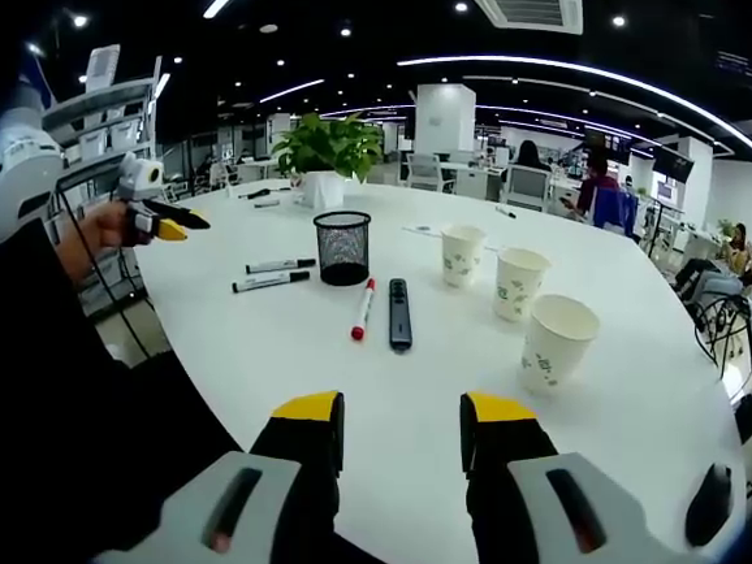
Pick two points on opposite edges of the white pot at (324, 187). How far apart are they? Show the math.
Actual size ≈ 14.1 cm
Edge pixels: (303, 191), (344, 191)
Size in the image = 344 − 303 = 41 px
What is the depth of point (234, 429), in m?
0.180
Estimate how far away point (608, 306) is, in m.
0.367
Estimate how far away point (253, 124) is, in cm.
551.1
